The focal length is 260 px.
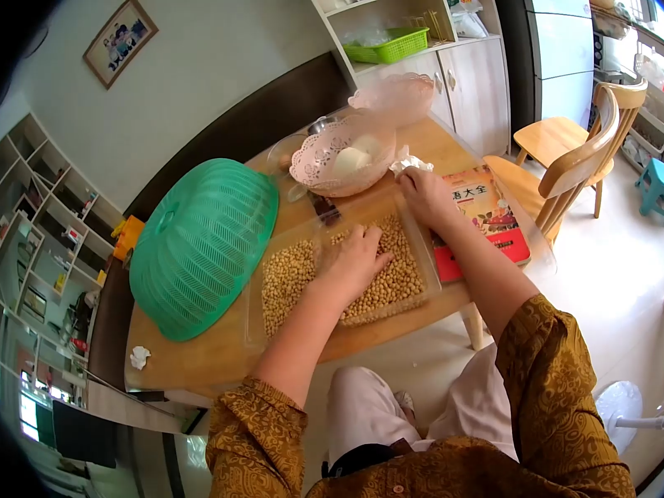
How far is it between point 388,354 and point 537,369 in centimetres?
101.2

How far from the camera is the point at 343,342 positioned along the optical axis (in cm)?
36.5

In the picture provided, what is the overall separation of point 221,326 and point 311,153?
0.457m

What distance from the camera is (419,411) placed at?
0.790 m

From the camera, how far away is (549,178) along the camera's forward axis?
0.234m

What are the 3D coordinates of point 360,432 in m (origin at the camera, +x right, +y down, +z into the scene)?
(0.052, 0.410, 0.459)

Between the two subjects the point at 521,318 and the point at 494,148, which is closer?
the point at 521,318

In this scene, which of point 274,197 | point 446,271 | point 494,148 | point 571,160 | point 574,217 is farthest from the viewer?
point 494,148

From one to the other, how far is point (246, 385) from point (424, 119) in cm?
64.4

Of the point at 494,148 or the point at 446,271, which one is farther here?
the point at 494,148

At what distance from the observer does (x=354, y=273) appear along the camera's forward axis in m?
0.330

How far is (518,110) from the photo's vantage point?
100.5cm

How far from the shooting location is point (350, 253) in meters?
0.349

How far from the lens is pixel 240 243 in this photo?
534mm

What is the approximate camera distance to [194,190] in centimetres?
56.7

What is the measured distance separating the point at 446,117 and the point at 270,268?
113.3 cm

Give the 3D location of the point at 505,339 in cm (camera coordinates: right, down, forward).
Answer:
(19.8, 10.6, 23.1)

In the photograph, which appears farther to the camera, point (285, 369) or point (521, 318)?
point (285, 369)

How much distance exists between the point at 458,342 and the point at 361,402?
21.97 inches

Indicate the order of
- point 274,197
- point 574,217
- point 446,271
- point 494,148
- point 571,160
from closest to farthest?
point 571,160
point 446,271
point 274,197
point 574,217
point 494,148

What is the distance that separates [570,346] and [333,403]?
0.541 metres

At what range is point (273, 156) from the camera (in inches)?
27.67

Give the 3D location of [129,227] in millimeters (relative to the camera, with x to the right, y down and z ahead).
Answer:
(-1393, -152, 1328)
